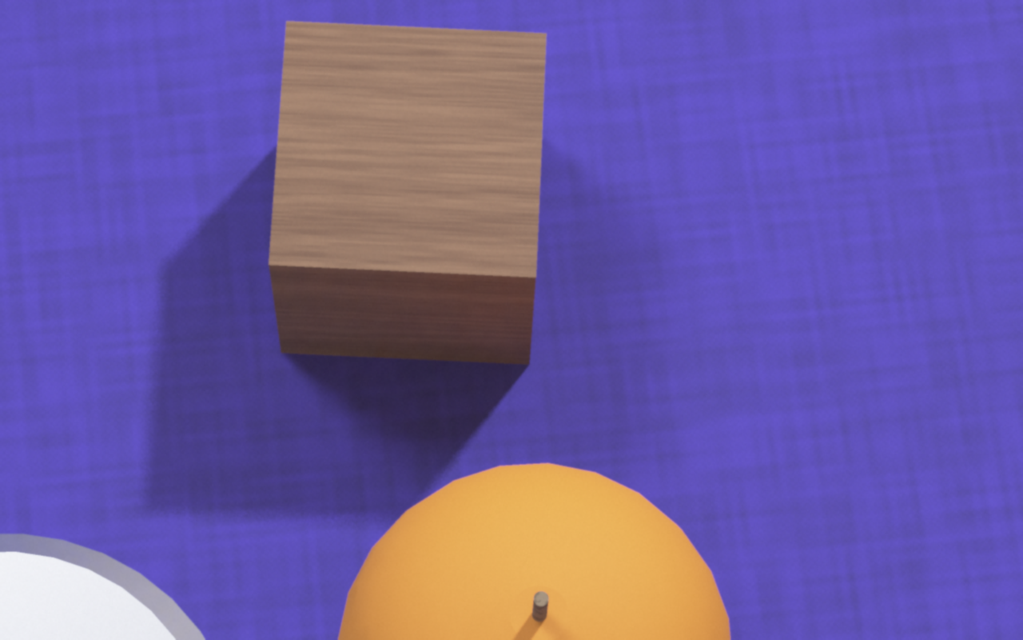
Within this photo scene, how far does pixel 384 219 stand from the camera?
23.40 inches

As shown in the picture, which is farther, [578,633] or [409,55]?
[409,55]

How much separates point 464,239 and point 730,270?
0.070 metres

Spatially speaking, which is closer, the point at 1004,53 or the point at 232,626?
the point at 232,626

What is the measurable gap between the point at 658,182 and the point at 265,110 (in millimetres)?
77

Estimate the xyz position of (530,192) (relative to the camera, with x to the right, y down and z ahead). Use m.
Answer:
(0.003, -0.023, 0.597)

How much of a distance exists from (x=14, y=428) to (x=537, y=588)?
0.124 meters

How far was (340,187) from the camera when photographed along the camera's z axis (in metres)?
0.596

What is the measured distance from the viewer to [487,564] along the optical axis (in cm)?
55.8

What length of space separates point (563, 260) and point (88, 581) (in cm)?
16.3

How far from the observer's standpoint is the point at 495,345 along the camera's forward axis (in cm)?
62.6

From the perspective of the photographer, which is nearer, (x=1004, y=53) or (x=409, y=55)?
(x=409, y=55)

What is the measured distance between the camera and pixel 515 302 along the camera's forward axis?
1.980 feet

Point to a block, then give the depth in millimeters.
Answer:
(408,192), 596 millimeters

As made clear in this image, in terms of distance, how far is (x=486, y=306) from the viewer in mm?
606

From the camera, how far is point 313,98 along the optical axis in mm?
602

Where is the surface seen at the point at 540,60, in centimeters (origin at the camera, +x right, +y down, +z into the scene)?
(0.5, -4.7, 60.5)

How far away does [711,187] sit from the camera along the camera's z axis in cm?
64.8
